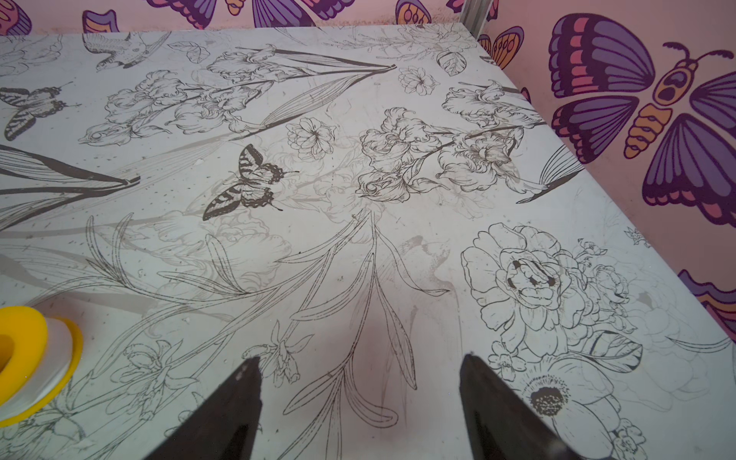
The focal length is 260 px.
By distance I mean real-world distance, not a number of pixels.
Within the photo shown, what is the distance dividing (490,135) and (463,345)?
231mm

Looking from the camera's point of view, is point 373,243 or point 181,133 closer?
point 373,243

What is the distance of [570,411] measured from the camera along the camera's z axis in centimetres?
16.9

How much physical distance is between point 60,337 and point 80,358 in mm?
17

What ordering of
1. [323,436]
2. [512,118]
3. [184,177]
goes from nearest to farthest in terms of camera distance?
[323,436] < [184,177] < [512,118]

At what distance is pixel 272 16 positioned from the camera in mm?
422

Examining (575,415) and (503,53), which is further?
(503,53)

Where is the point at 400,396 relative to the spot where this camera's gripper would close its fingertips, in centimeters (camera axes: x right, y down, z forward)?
(2.4, 5.2, 7.2)

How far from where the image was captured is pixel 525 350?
18.6cm

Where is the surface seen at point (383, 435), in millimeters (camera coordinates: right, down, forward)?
(13, 118, 156)

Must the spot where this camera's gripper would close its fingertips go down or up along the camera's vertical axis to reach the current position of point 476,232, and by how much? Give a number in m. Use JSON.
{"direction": "up", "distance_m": 0.045}

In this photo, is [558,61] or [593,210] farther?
[558,61]

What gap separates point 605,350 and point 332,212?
0.23 m

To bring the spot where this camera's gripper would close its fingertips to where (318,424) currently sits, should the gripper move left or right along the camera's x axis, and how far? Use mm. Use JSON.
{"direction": "left", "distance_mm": 27}

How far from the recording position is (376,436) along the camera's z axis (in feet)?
0.51

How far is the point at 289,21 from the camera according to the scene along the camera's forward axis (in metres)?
0.43

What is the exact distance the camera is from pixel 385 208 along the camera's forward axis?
242 mm

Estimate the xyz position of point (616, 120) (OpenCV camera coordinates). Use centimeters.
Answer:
(29.8, -11.4, 30.0)

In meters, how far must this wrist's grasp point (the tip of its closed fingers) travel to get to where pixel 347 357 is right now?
0.09

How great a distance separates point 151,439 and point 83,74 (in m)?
0.39

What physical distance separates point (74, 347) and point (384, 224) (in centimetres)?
22.8

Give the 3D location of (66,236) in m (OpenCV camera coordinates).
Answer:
(-0.236, 0.008, 0.206)

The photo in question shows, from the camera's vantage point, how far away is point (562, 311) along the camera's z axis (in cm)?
20.3

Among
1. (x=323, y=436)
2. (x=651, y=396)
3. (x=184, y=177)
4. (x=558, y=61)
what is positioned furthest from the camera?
(x=558, y=61)

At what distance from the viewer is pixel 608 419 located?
168 mm

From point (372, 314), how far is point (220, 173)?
18.9 cm

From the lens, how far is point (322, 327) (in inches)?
7.27
